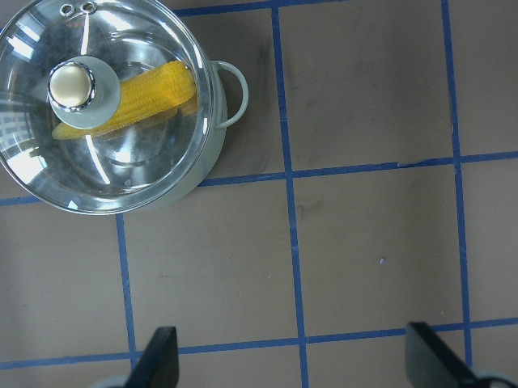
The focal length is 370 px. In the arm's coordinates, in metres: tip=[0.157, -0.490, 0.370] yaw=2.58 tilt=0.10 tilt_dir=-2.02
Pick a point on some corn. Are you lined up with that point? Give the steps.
Corn: at (166, 86)
Spot straight below the gripper: (273, 237)
Offset right in the image ≈ -0.121 m
Offset up in the image ≈ 0.186 m
Image right, in the arm's axes = (cos(yaw), sin(yaw)) = (cos(2.58), sin(2.58)) = (-0.846, 0.533)
Image up, in the arm's axes = (-sin(yaw), cos(yaw)) = (-0.533, -0.846)
Move = offset right × image right + offset up × image up = -0.121 × (-0.846, 0.533) + 0.186 × (-0.533, -0.846) = (0.003, -0.222) m
New position = tip + move = (0.157, -0.490) + (0.003, -0.222) = (0.160, -0.712) m
Distance to move = √(0.003² + (-0.222)²) = 0.222 m
Lined up (within 0.02 m)? 0.222 ≥ 0.02, so no
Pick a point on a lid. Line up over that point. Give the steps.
Lid: at (107, 93)
Spot straight below the gripper: (273, 237)
Offset right in the image ≈ -0.158 m
Offset up in the image ≈ 0.158 m
Image right, in the arm's axes = (cos(yaw), sin(yaw)) = (cos(2.58), sin(2.58)) = (-0.846, 0.533)
Image up, in the arm's axes = (-sin(yaw), cos(yaw)) = (-0.533, -0.846)
Move = offset right × image right + offset up × image up = -0.158 × (-0.846, 0.533) + 0.158 × (-0.533, -0.846) = (0.049, -0.218) m
New position = tip + move = (0.157, -0.490) + (0.049, -0.218) = (0.206, -0.708) m
Distance to move = √(0.049² + (-0.218)²) = 0.223 m
Already lined up (within 0.02 m)? 0.223 ≥ 0.02, so no
